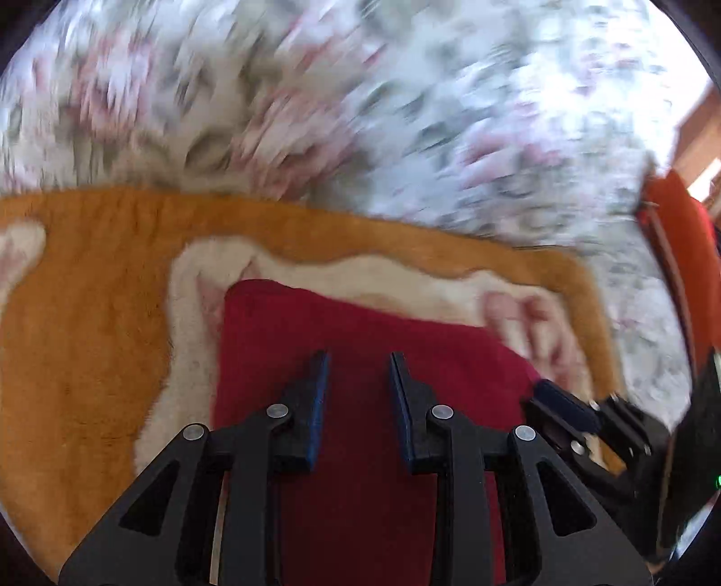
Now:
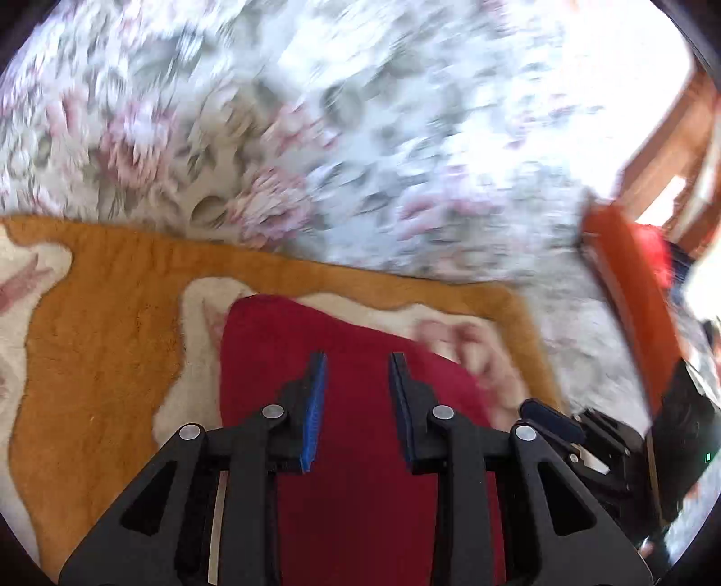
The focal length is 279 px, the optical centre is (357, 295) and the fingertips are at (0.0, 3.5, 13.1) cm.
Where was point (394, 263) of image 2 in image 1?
[452, 218]
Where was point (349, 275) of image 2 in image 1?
[397, 233]
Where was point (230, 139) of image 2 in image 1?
[233, 57]
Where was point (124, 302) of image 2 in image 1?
[103, 284]
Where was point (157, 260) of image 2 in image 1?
[141, 226]
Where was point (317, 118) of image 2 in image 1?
[352, 26]
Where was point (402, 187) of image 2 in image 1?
[466, 121]
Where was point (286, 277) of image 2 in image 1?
[315, 236]
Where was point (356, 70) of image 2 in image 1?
out of view
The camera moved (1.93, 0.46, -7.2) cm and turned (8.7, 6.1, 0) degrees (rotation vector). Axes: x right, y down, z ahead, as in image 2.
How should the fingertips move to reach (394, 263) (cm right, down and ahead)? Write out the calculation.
Same point in image 1: (452, 218)
Lens distortion: too large to triangulate
Depth by eye ≈ 34.4 cm
Right of the camera = (x - centre x) × depth / focal length = (394 - 357) × 34.4 / 279 = 4.6 cm
Down from the camera = (y - centre y) × depth / focal length = (263 - 295) × 34.4 / 279 = -3.9 cm
Offset = (right, down, depth) - fingertips = (4.6, -3.9, 34.4) - (0.0, 3.5, 13.1) = (4.6, -7.4, 21.3) cm
Between the fingers? no
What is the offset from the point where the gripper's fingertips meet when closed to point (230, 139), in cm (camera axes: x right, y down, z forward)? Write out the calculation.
Same point in image 1: (233, 57)
Lens distortion: too large to triangulate
Depth by eye ≈ 19.7 cm
Right of the camera ≈ -11.0 cm
Down from the camera ≈ -13.6 cm
Offset = (right, down, depth) - fingertips = (-11.0, -13.6, 19.7) - (0.0, 3.5, 13.1) = (-11.0, -17.1, 6.6) cm
Between the fingers? no
